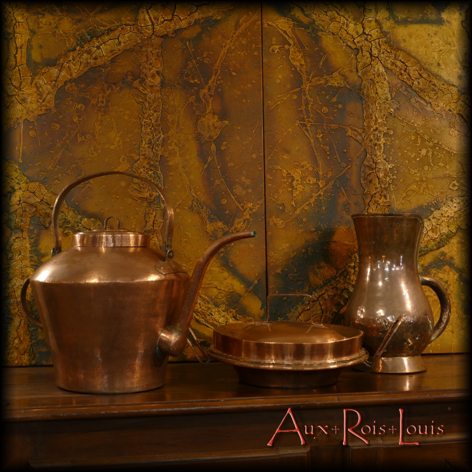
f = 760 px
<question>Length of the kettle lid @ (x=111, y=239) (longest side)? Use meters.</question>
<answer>Approx. 0.15 meters</answer>
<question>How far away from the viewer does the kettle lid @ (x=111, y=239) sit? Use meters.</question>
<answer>Approx. 1.49 meters</answer>
